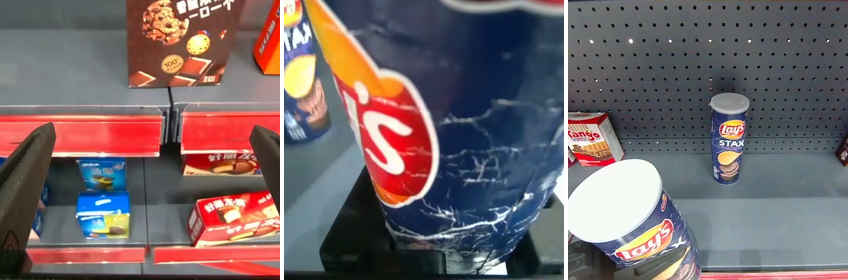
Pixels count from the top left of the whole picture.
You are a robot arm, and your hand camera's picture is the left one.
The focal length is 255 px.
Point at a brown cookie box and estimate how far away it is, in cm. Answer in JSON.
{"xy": [180, 39], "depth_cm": 20.0}
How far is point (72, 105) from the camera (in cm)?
22.4
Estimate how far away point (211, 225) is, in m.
0.43
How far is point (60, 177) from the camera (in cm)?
58.8
